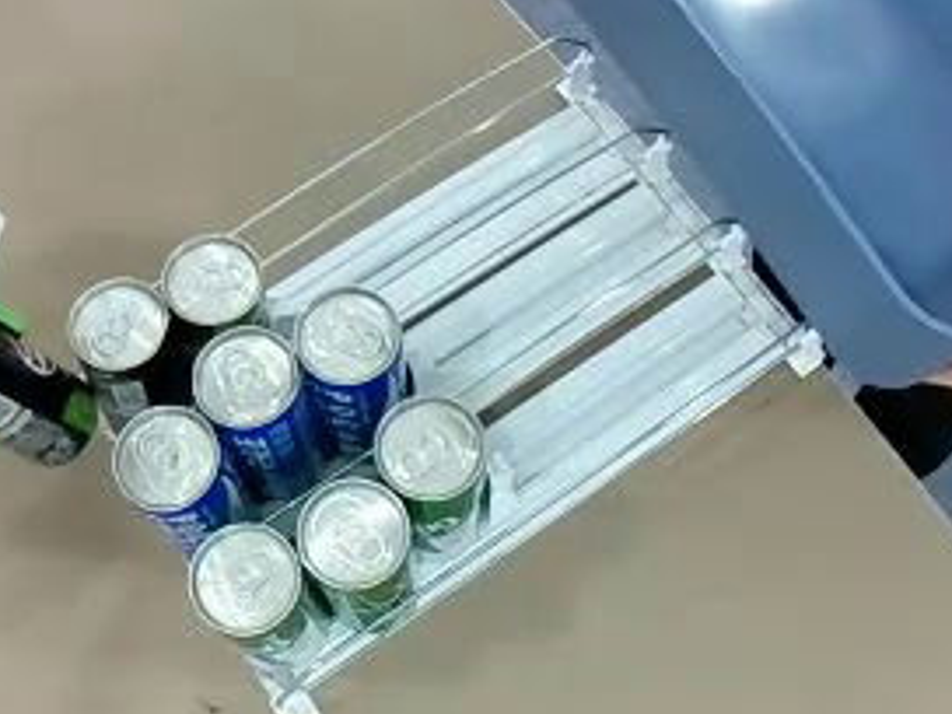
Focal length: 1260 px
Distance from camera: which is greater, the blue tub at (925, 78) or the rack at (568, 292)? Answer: Depth comparison of the blue tub at (925, 78) and the rack at (568, 292): the farther is the rack.
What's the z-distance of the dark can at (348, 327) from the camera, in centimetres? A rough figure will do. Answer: The dark can at (348, 327) is at a depth of 60cm.
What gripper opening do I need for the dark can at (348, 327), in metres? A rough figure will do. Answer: The true width of the dark can at (348, 327) is 0.05m.
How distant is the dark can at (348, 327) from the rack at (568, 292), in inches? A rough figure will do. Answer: From the rack at (568, 292) to the dark can at (348, 327) it is 8in.
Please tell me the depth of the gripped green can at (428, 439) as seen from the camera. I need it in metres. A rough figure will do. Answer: The gripped green can at (428, 439) has a depth from the camera of 0.58m.
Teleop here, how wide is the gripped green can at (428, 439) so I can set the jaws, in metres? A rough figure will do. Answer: The real width of the gripped green can at (428, 439) is roughly 0.05m.
